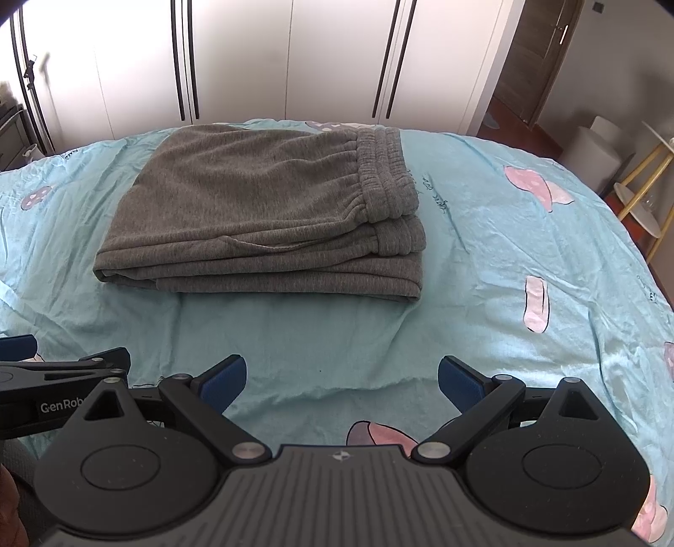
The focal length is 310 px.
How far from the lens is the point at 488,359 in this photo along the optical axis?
0.280 meters

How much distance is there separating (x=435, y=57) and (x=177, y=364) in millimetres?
1409

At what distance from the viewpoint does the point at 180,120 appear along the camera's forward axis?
1142 mm

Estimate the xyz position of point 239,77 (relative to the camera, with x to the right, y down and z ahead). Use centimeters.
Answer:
(-43.1, -84.7, 104.8)

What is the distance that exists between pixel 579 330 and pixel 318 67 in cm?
126.8

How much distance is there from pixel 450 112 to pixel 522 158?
0.913 meters

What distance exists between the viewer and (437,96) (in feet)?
3.955

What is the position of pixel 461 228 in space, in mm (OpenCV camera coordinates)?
(147, -68, 377)

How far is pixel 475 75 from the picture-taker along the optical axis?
1109 mm

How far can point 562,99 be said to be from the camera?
1.668 meters

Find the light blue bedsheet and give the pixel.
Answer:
[484, 261]

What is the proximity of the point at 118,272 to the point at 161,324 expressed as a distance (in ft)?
0.241

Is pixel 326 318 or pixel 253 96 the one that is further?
pixel 253 96

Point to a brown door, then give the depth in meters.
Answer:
(543, 58), 1.685 meters

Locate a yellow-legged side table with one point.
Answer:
(644, 189)

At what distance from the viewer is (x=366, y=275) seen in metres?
0.294

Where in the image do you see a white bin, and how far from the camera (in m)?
(590, 147), 1.242 m

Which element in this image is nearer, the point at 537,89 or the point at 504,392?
the point at 504,392

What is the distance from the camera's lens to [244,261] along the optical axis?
0.266 metres

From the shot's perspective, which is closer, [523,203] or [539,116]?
[523,203]

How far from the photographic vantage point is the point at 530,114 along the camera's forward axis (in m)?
2.061
